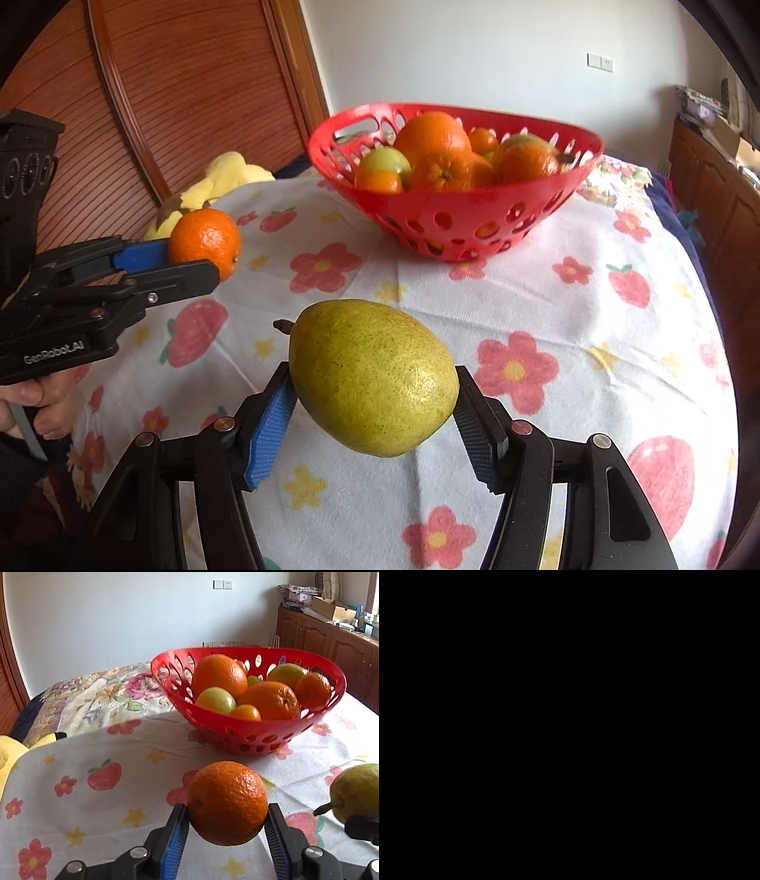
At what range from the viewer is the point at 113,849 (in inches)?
7.22

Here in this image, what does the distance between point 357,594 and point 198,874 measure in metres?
2.156

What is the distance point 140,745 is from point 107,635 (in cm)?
179.8

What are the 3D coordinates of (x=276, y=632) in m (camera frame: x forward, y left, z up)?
(2.024, -0.845, 0.986)

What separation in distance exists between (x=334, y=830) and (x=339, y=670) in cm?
20.0

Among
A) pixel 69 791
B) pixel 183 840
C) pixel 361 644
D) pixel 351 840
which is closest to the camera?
pixel 183 840

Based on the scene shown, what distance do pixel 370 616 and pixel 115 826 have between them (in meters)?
1.978

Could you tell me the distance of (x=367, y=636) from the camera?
1.142 meters

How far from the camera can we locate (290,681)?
266 mm

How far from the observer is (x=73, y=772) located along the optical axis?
272mm

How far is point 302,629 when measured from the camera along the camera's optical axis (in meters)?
1.628

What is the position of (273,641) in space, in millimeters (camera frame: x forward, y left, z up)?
(2074, -820, 886)

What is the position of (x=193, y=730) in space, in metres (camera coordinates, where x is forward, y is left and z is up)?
(0.321, -0.006, -0.006)

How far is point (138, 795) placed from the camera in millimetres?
236

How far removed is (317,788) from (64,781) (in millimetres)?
320

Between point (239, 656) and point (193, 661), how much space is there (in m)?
0.082

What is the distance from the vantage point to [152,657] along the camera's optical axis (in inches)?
78.08

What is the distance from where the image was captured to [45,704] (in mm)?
958

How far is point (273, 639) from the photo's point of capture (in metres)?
2.070

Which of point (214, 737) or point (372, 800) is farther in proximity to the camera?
point (214, 737)

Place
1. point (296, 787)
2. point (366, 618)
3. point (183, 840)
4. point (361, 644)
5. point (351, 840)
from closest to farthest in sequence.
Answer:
point (183, 840), point (351, 840), point (296, 787), point (361, 644), point (366, 618)

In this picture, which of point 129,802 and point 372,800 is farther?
point 129,802

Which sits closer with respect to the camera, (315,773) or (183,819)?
(183,819)
